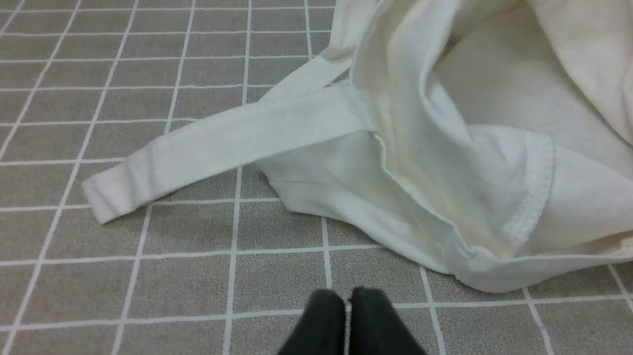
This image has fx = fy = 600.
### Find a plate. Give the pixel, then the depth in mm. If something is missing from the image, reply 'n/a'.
n/a

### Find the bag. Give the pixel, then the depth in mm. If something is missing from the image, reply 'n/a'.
x=507, y=136, 248 millimetres

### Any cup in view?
no

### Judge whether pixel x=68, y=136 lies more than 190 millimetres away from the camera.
yes

